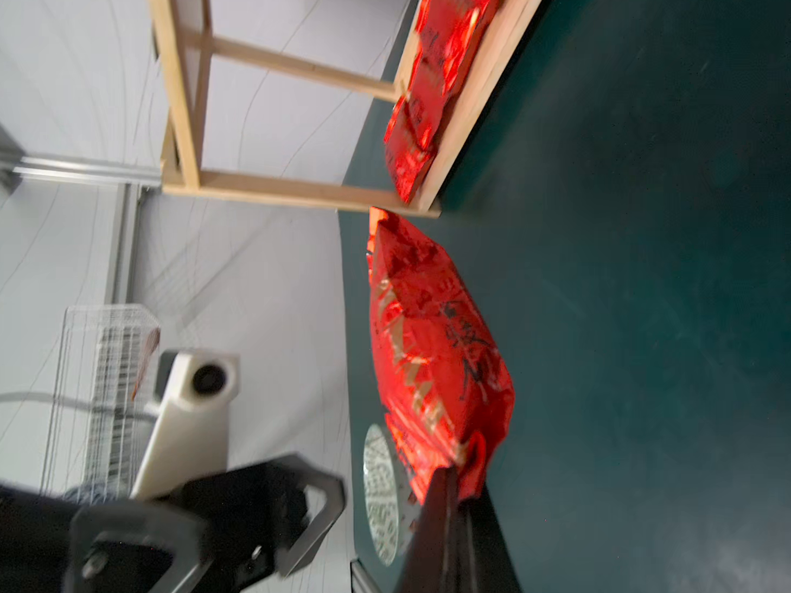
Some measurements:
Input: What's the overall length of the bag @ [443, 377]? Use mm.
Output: 82 mm
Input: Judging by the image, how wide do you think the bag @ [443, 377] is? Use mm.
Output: 34 mm
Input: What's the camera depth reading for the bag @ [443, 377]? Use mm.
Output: 91 mm
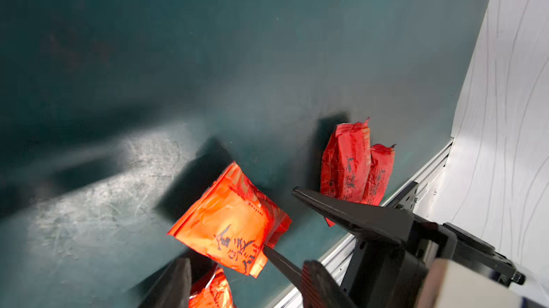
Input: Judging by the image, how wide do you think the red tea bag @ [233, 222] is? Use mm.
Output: 51 mm
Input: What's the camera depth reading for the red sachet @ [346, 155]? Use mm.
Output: 215 mm
